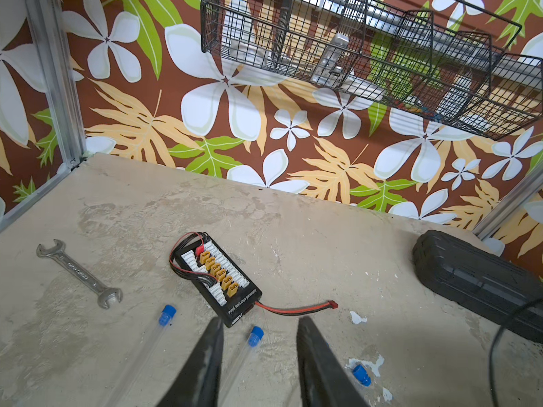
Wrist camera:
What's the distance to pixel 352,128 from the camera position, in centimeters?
56.4
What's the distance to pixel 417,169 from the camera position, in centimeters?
64.7
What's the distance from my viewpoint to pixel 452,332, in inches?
16.8
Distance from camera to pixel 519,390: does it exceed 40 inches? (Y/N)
N
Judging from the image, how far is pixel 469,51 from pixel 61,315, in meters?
0.790
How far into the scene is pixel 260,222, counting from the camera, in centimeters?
50.0
